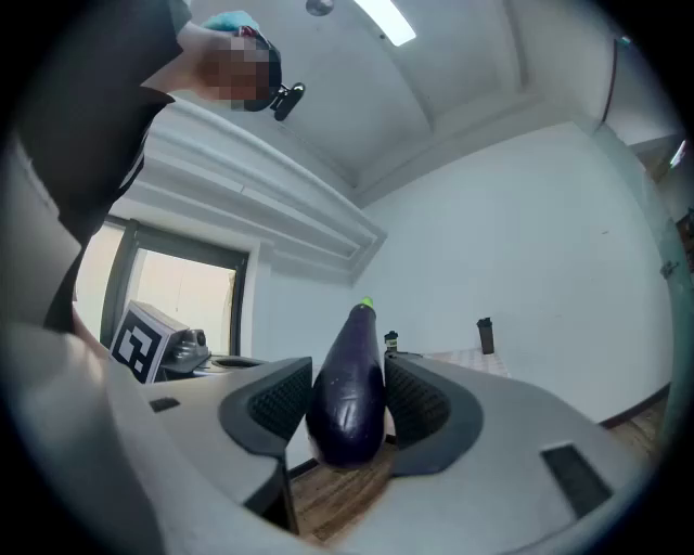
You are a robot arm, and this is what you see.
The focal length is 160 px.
Q1. Give me the depth of the eggplant at column 350, row 401. Use centimeters. A rough figure will do.
A1. 8

Q2. Can you estimate how far point column 479, row 258 is from the eggplant at column 350, row 401? Use centimeters. A rough figure will do.
A2. 143

Q3. camera to point column 272, row 350 distance pls
Use centimeters. A rough figure will do.
A3. 102

Q4. Please tell me the depth of point column 418, row 168 as seen from the camera. Use centimeters. A rough figure will do.
A4. 174

Q5. dist point column 272, row 350 to point column 425, row 138? Use centimeters. A rough figure will do.
A5. 295

Q6. Give me the depth of point column 285, row 314. Use centimeters. A rough figure will do.
A6. 118

Q7. how far between point column 285, row 314 and point column 321, row 182
Use centimeters. A rough figure will do.
A7. 98

Q8. Does point column 479, row 258 or point column 425, row 138 sit farther from the camera?
A8. point column 425, row 138

